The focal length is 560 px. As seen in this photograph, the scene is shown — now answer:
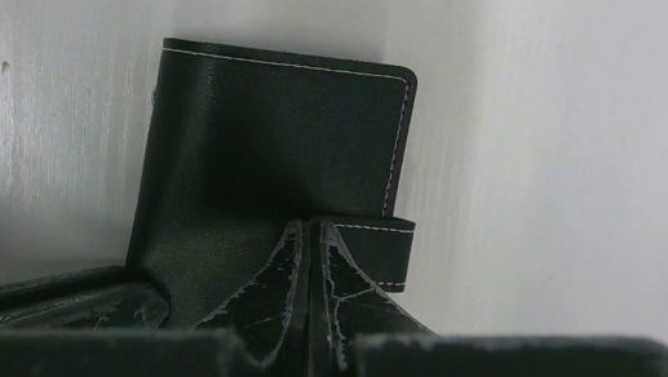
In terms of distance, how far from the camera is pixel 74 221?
15.5cm

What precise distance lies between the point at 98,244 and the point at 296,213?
58 mm

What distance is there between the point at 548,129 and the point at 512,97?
0.02m

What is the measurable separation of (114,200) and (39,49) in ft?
0.15

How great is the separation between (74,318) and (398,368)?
0.12 m

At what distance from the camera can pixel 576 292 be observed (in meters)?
0.22

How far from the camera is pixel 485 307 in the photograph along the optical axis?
0.680ft

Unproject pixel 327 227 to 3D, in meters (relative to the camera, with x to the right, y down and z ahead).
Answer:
(-0.002, 0.010, 0.139)

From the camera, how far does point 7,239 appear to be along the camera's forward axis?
0.495ft

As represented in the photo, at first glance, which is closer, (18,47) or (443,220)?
(18,47)

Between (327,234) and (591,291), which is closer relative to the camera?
(327,234)

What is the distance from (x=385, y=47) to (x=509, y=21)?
45 millimetres

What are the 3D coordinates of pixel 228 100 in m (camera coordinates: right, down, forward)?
(-0.029, -0.024, 0.150)

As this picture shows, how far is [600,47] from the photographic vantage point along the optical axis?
19.9 cm

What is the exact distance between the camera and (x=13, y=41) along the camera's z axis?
0.462ft

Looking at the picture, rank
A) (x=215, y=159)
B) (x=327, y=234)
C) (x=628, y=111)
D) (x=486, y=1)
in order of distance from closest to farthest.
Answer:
1. (x=327, y=234)
2. (x=215, y=159)
3. (x=486, y=1)
4. (x=628, y=111)

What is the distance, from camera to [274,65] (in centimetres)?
15.1

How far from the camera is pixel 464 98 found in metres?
0.19

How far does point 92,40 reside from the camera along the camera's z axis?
14.7 centimetres

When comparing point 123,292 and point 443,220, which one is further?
point 443,220

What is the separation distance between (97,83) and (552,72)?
14.8cm

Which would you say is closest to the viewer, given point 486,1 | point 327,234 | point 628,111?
point 327,234

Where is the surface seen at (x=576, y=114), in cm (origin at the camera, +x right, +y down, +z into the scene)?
(8.7, -2.7, 20.2)
